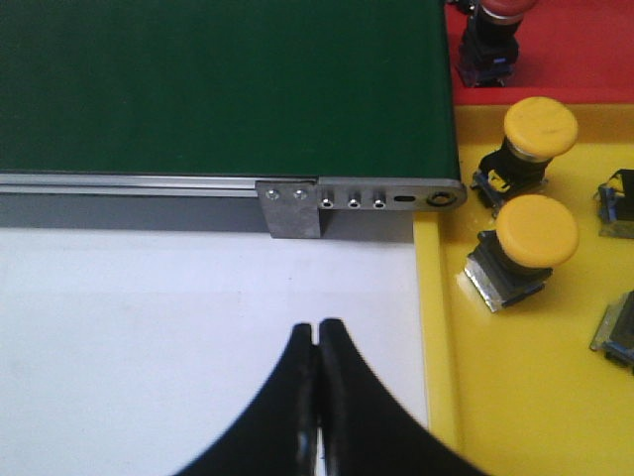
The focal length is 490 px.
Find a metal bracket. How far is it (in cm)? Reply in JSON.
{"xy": [289, 202], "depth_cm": 28.2}
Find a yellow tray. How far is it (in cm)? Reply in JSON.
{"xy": [525, 401], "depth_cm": 27.4}
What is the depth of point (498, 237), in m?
0.242
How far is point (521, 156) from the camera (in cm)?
26.8
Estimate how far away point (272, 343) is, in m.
0.296
